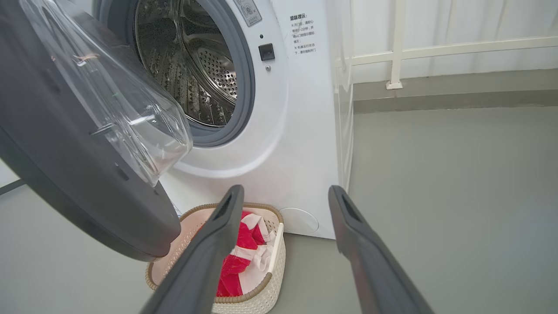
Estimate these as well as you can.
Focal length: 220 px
Q1. What depth would a depth sensor at the camera report for the drum located at (x=196, y=74)? Measure in inches.
A1. 28.0 inches

Q2. What depth would a depth sensor at the camera report for the spot at pixel (x=501, y=109)? Measure in inches.
A2. 32.3 inches

Q3. What depth would a depth sensor at the camera report for the spot at pixel (x=498, y=293)? Measure in inches.
A3. 14.9 inches

Q4. What depth would a depth sensor at the camera report for the spot at pixel (x=395, y=120)? Measure in inches.
A4. 36.8 inches

Q5. What depth would a depth sensor at the camera report for the spot at pixel (x=110, y=298)? Measure in inches.
A5. 22.0 inches

Q6. What depth would a depth sensor at the camera report for the spot at pixel (x=473, y=141)? Measure in inches.
A6. 28.3 inches

Q7. So how far away from us is the spot at pixel (x=284, y=192) in this picture? Measure in inches.
A7. 18.7 inches

Q8. Please give distance of the spot at pixel (x=395, y=120) from the drum located at (x=196, y=74). Measure in inches.
A8. 32.4 inches

